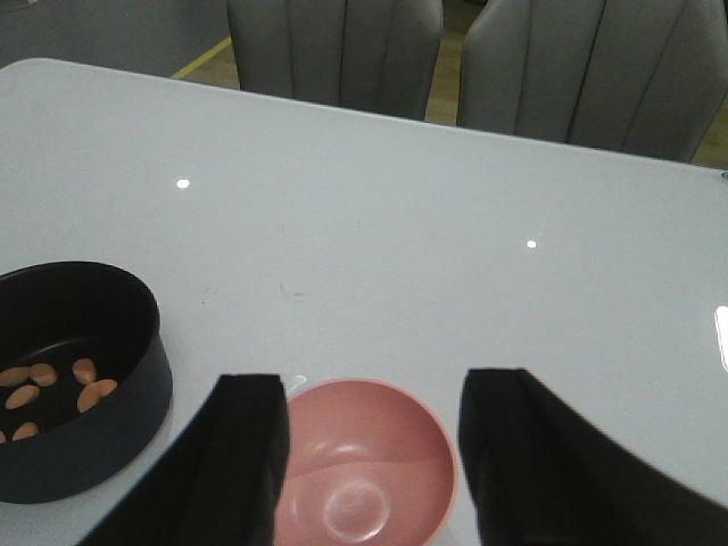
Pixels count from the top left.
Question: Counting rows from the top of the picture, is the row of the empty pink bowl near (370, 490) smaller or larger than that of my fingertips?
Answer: Larger.

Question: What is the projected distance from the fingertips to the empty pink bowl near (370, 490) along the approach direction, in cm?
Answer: 21.4 centimeters.

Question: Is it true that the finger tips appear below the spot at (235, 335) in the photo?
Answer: Yes.

